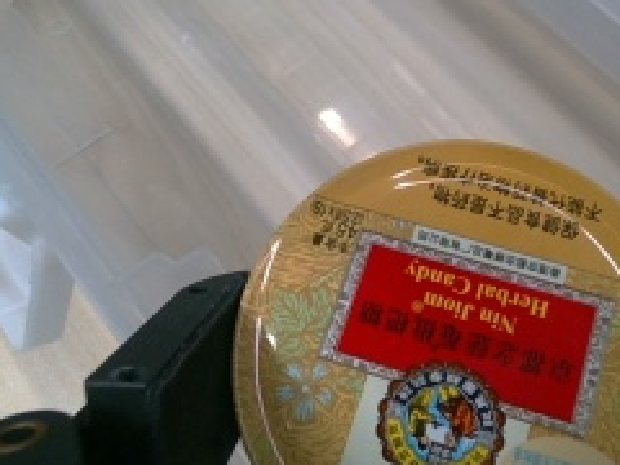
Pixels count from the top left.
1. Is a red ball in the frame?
No.
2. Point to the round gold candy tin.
[466, 352]
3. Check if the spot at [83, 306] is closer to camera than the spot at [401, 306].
No.
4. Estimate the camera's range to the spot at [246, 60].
26.8 centimetres.
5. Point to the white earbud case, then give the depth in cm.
Not in view.
